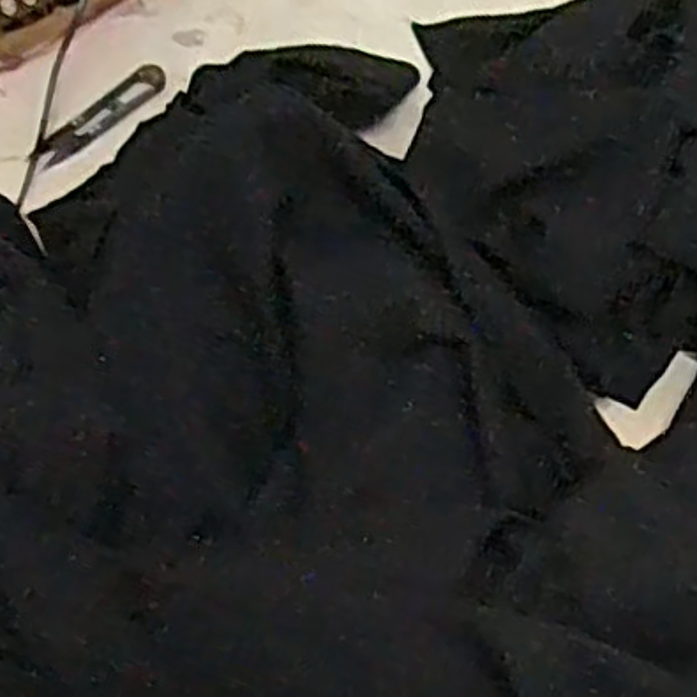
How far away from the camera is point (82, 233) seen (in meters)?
0.51

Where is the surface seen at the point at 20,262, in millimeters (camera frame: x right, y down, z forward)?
(-160, -41, 492)

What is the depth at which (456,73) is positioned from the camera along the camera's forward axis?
0.66 m

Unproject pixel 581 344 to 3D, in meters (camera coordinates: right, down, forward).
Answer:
(0.117, 0.000, 0.505)

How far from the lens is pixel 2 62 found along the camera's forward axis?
0.69 m

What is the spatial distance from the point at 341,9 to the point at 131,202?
0.32 metres

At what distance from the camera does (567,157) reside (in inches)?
21.15

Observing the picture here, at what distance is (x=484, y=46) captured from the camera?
69.2 cm

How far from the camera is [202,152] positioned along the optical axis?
52.6cm

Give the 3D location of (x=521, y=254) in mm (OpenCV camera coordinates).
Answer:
(86, -45, 509)

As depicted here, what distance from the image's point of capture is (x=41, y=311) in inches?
18.28

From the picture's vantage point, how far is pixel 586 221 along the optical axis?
51.8cm

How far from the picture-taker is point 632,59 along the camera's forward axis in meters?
0.62

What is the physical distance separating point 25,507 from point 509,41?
46.9cm
